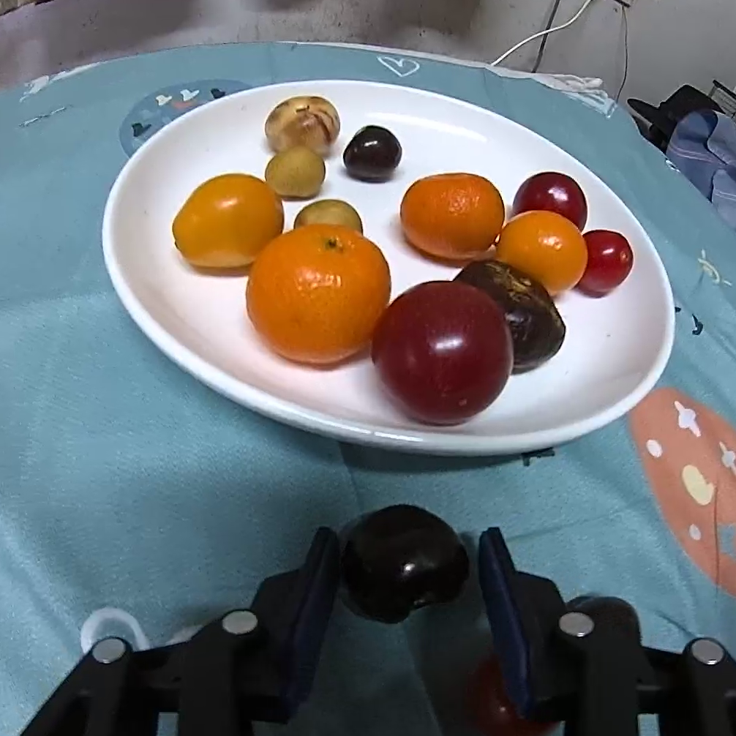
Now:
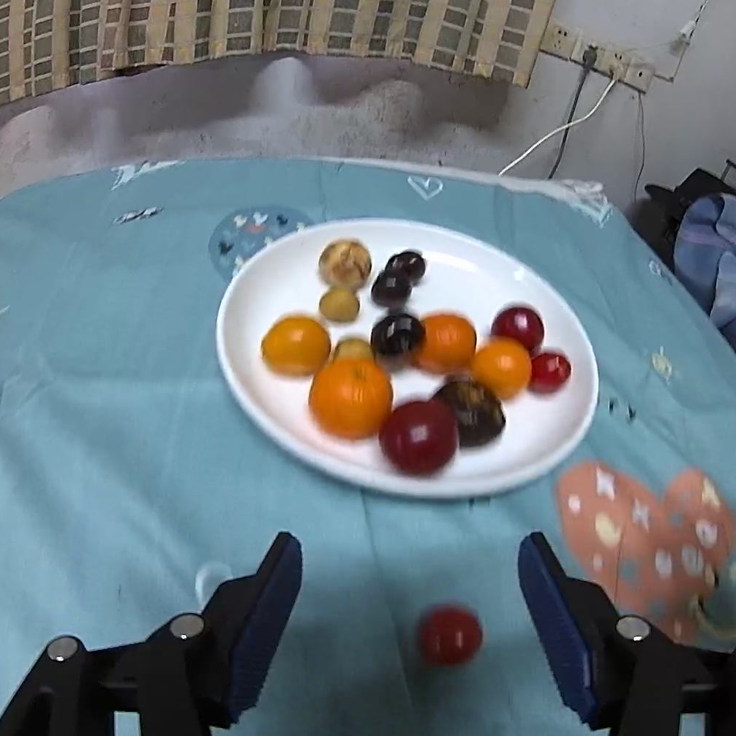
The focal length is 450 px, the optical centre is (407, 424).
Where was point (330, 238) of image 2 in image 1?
[281, 98]
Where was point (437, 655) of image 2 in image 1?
[506, 731]
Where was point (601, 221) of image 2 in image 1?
[607, 112]
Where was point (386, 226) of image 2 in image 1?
[358, 86]
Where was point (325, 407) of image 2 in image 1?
[277, 307]
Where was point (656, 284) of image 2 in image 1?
[677, 182]
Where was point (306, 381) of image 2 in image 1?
[245, 275]
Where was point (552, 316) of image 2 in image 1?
[593, 191]
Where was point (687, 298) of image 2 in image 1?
[707, 203]
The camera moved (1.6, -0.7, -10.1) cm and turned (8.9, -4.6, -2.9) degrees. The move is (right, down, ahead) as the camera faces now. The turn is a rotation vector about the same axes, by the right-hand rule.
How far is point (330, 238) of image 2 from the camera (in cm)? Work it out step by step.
Same point in image 1: (281, 98)
Lens distortion: too large to triangulate
Depth by eye ≈ 33.5 cm
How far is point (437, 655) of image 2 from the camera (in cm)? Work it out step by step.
Same point in image 1: (506, 731)
Lens distortion: too large to triangulate
Depth by eye ≈ 18.2 cm
